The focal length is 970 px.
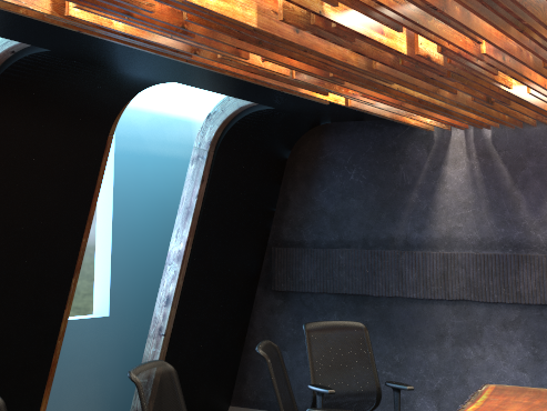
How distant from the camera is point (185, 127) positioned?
1133 centimetres

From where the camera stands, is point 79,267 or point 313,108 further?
point 313,108

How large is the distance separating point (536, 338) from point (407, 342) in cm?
124

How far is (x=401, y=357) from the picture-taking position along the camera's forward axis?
10319 millimetres

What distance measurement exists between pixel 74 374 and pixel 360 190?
343cm

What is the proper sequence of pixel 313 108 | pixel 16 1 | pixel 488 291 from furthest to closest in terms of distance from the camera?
pixel 488 291
pixel 313 108
pixel 16 1

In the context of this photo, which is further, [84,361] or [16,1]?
[84,361]

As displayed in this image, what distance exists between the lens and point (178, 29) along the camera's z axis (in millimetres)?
5131

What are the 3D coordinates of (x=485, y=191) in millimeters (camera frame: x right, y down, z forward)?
(2058, -162, 9952)

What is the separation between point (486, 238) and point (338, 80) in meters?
3.64

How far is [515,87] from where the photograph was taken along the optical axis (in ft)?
24.7

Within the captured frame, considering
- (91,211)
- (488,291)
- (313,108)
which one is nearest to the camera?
(91,211)

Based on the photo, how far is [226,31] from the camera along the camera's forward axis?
204 inches

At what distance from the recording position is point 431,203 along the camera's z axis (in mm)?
10200

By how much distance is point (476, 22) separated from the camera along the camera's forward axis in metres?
5.16

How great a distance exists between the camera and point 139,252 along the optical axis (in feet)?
34.5

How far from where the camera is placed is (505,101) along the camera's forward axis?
7.84 metres

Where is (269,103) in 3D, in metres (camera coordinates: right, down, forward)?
(-0.03, -0.92, 8.97)

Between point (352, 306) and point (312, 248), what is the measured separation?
28.1 inches

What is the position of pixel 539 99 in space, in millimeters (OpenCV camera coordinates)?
(2038, -823, 7709)

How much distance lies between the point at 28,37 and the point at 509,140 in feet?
18.1

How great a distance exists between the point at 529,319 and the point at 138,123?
169 inches

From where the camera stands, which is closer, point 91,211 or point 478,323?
point 91,211
